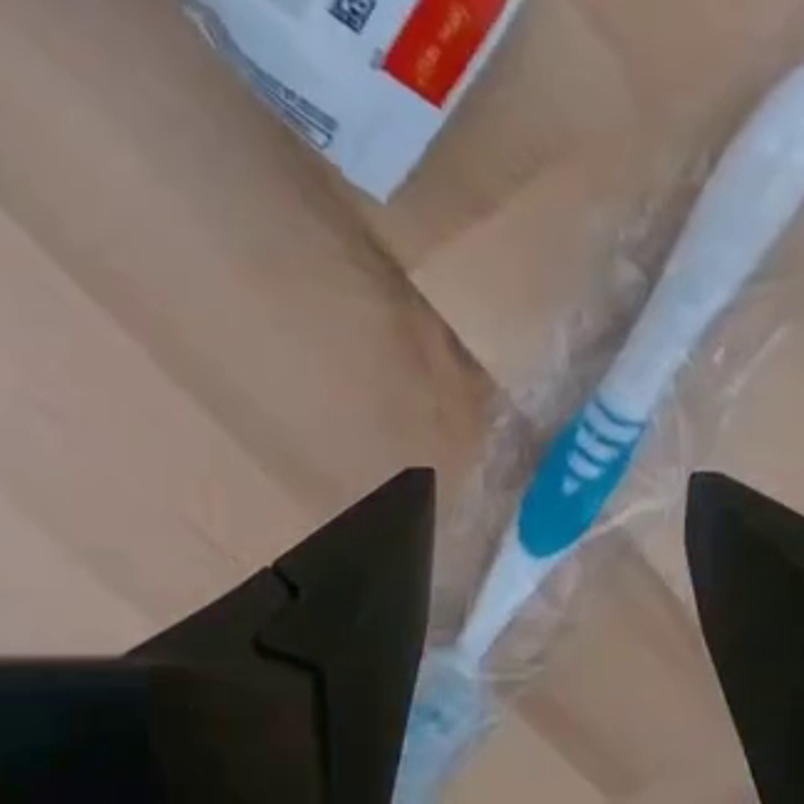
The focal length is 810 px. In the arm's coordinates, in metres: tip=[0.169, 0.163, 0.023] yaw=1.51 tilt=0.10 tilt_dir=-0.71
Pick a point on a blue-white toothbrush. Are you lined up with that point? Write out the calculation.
Blue-white toothbrush: pixel (666, 336)
Spot straight below the gripper: (572, 378)
Error right in the image ~ 0.015 m
Error up in the image ~ 0.011 m
Image right, in the arm's axes = (cos(yaw), sin(yaw)) = (cos(1.51), sin(1.51)) = (0.061, 0.998)
Image up, in the arm's axes = (-sin(yaw), cos(yaw)) = (-0.998, 0.061)
Move = error right * image right + error up * image up = 0.015 * (0.061, 0.998) + 0.011 * (-0.998, 0.061) = (-0.010, 0.016) m
Goal = tip + move = (0.169, 0.163) + (-0.010, 0.016) = (0.159, 0.179) m
Distance to move = sqrt((-0.010)**2 + 0.016**2) = 0.019 m
Lined up (within 0.02 m)? 0.019 < 0.02, so yes
